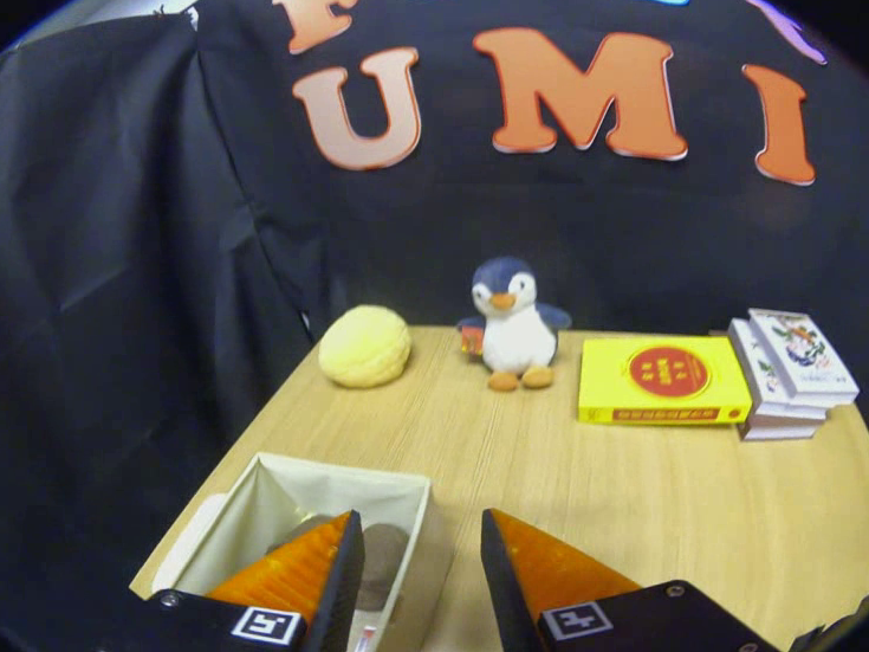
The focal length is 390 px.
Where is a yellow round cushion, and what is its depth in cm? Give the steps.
Location: (364, 346)
Endpoints: (317, 347), (412, 347)
Apparent span = 412 - 317 = 95 px
Actual span ≈ 16.7 cm
Distance = focal length · actual span / apparent span = 390 · 16.7 / 95 = 68.6 cm
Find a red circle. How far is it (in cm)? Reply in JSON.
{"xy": [662, 381], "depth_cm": 49.3}
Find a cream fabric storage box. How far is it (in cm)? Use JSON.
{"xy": [394, 498], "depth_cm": 32.5}
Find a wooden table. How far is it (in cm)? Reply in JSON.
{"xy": [654, 510], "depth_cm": 38.0}
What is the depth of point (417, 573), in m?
0.270
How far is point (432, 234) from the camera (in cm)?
84.3
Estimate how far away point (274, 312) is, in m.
1.115
